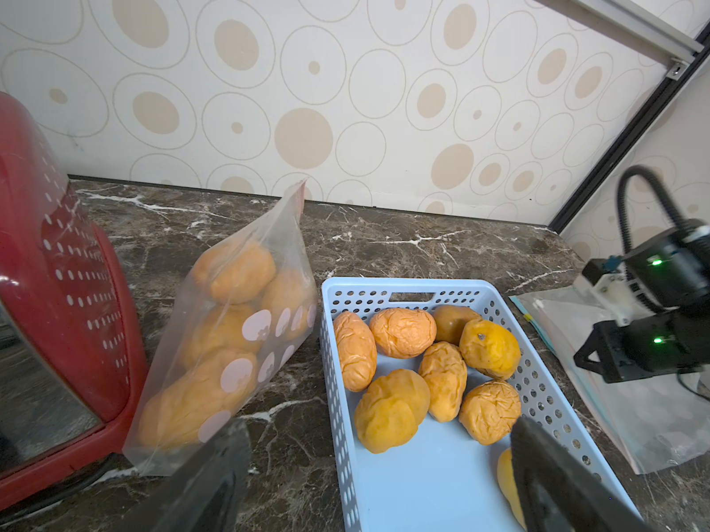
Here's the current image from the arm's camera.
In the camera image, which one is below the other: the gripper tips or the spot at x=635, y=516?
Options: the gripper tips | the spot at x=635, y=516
the spot at x=635, y=516
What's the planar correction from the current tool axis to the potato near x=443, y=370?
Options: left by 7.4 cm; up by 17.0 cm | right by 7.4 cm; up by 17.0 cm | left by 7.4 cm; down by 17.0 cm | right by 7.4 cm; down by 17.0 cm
right by 7.4 cm; down by 17.0 cm
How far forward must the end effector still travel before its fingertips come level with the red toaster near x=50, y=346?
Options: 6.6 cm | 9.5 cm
6.6 cm
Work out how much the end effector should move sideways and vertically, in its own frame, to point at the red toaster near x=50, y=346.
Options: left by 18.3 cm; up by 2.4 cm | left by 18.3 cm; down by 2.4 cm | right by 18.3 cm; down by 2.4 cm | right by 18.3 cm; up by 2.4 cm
left by 18.3 cm; down by 2.4 cm
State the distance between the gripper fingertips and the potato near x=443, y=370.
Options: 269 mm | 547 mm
269 mm
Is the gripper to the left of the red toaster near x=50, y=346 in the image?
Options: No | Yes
No
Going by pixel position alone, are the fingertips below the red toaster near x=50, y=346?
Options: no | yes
yes
